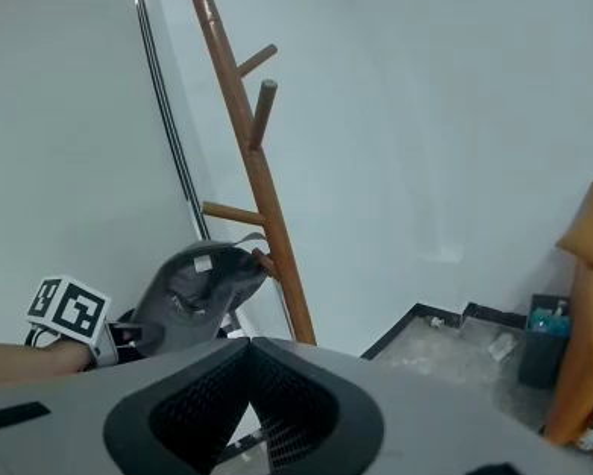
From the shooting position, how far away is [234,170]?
0.595 m

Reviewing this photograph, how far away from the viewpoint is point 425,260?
114.6 centimetres

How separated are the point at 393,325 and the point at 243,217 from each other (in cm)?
112.0

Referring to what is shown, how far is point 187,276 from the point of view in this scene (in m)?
0.379

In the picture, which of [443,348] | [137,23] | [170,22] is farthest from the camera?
[443,348]

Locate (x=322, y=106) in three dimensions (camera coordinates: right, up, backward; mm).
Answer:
(105, 470, -763)

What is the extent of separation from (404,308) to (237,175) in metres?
1.079

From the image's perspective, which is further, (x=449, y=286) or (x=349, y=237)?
(x=449, y=286)

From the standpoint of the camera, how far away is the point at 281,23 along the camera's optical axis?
63.8cm

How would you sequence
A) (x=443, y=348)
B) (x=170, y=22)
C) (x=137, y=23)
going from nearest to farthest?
(x=170, y=22), (x=137, y=23), (x=443, y=348)

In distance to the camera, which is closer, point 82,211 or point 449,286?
point 82,211

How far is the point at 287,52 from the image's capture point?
26.13 inches

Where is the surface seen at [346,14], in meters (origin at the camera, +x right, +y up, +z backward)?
(0.282, 1.045, -0.816)

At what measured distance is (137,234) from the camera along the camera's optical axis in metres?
0.661

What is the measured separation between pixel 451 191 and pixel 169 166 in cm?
115.6

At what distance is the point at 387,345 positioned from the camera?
1.088m

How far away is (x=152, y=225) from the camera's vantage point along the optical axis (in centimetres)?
68.6

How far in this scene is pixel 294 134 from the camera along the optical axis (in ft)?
2.319

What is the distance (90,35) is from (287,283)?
1048mm

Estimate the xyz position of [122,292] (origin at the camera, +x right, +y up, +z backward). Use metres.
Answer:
(-0.592, -0.202, -0.647)

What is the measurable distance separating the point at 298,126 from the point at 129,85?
61.2 cm

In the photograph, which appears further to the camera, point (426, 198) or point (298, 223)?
point (426, 198)

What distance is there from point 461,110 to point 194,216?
1.116 m
